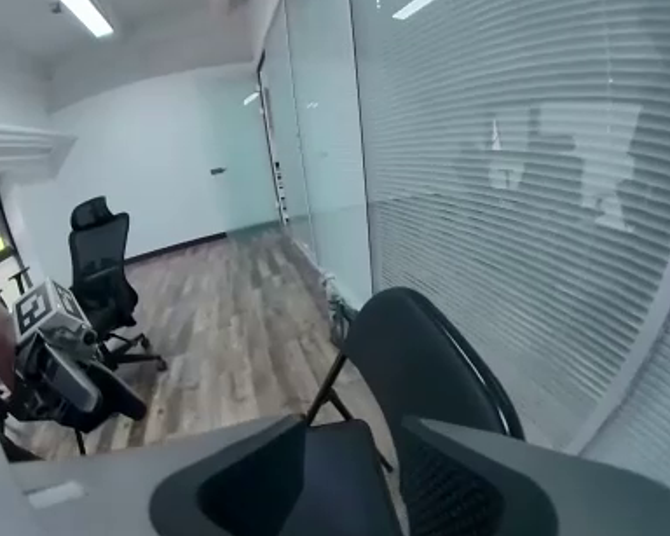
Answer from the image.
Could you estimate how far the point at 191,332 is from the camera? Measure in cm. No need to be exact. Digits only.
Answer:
188
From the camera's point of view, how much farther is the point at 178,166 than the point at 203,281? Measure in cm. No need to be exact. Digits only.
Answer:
106
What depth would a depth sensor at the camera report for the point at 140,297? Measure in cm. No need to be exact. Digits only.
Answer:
272
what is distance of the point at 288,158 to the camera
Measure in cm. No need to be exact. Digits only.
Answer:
272
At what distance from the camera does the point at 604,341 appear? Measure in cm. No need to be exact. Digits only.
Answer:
36
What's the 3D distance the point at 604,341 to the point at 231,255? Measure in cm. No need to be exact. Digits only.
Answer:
377
